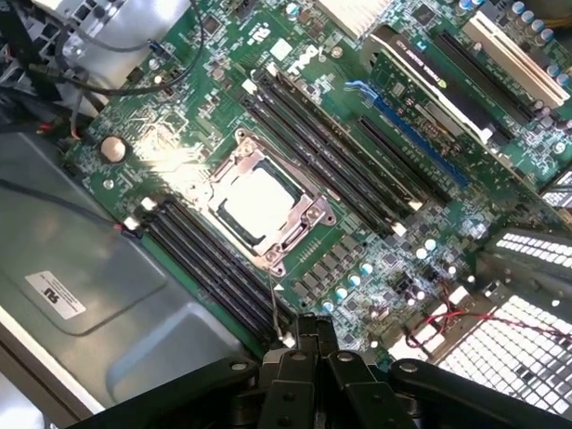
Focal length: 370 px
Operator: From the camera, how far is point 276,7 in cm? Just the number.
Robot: 27.2
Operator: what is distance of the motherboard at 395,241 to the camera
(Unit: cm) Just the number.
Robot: 27.2
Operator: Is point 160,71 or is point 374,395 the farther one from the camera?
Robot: point 160,71
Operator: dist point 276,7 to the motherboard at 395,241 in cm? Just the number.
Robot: 19.6
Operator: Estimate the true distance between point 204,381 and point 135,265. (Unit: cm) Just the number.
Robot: 19.5
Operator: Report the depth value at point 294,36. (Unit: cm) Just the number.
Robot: 27.2
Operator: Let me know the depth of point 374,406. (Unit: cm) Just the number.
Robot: 7.9
